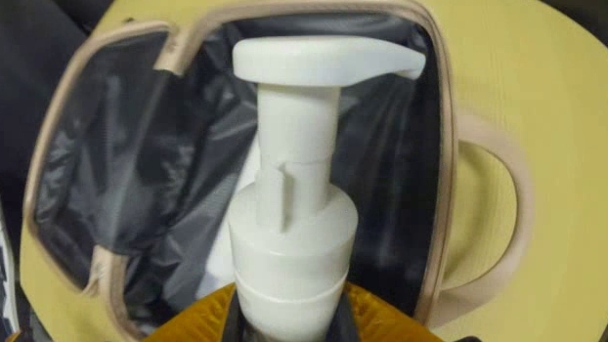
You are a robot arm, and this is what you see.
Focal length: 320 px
Question: Let me know whether the bottle at (293, 246) is farther from the camera than 44 mm. Write 1 for yes and 0 for no.
Answer: 1

Question: How far away from the viewer does point (295, 123) sit? [millimetres]
Answer: 77 mm.

Question: Point (213, 302) is how far from the camera? [millimetres]
Answer: Maybe 118 mm.

